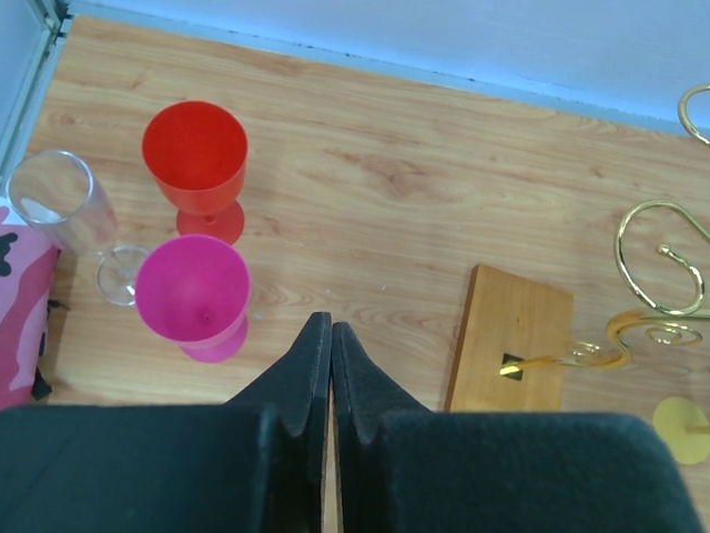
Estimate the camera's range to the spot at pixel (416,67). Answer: I'd estimate 66.2 cm.
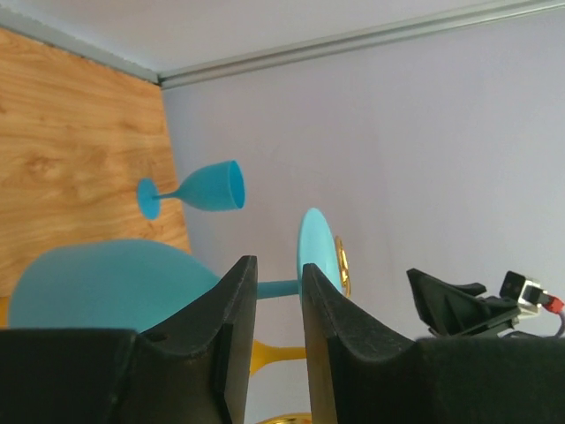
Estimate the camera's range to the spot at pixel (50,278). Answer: I'd estimate 19.7 cm.
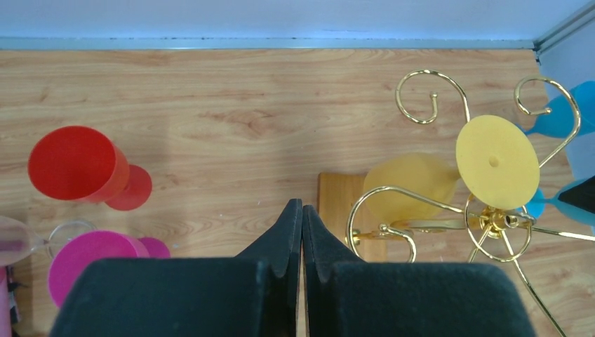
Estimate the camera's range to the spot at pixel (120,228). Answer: I'd estimate 46.0 cm.
